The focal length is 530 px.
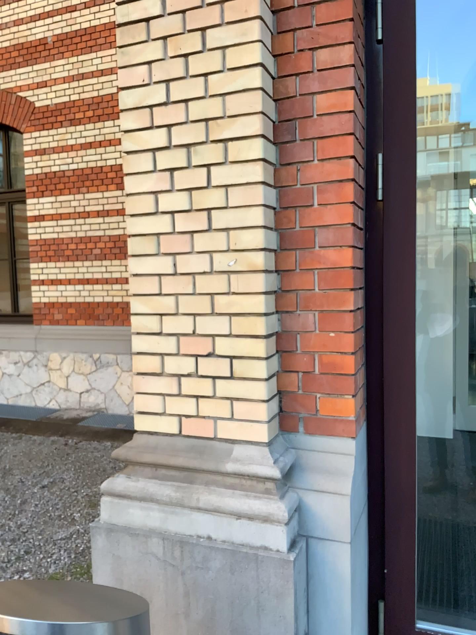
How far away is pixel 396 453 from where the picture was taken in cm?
192

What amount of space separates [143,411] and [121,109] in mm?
1055

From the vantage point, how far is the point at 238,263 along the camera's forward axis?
1.71 m

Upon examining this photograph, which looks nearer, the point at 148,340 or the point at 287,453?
the point at 287,453

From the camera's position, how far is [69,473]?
14.2 ft

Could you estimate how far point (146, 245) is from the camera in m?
1.82

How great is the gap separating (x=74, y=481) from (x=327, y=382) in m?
3.09

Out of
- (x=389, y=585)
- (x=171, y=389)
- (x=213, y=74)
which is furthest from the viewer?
(x=389, y=585)

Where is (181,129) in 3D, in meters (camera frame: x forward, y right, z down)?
(1.74, -0.18, -0.60)

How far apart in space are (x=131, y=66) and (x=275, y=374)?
115 cm

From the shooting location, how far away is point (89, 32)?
1841mm

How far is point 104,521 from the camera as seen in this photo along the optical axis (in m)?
1.88

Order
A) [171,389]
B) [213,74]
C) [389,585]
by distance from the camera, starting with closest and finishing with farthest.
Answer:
[213,74] → [171,389] → [389,585]

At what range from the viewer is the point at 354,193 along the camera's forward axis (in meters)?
1.74

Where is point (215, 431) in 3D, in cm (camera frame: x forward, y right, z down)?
(178, -7, 41)

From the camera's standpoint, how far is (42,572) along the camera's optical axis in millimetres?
2836

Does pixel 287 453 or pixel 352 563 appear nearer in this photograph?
pixel 287 453

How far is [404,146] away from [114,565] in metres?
1.77

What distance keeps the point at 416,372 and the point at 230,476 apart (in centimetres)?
255

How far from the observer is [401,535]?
6.33ft

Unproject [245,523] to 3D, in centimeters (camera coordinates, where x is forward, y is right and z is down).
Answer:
(167, 3, 67)

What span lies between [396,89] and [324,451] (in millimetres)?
1258

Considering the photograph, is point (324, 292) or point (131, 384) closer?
point (324, 292)
